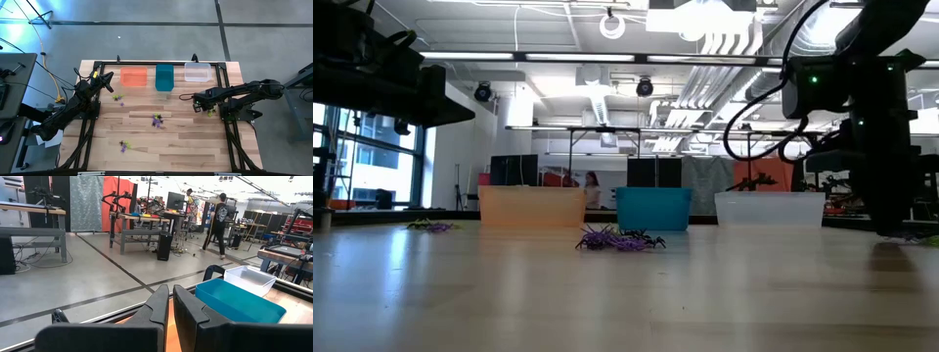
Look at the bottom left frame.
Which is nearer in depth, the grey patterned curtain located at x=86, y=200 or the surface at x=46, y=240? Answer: The surface at x=46, y=240.
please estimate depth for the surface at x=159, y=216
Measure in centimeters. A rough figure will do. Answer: 422 cm.
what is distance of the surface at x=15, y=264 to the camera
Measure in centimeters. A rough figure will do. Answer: 234 cm.
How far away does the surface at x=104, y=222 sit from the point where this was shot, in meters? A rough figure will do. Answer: 5.14 m.
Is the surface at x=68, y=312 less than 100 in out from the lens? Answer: Yep.
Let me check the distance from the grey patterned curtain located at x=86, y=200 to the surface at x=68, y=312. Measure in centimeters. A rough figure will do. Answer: 410 cm.
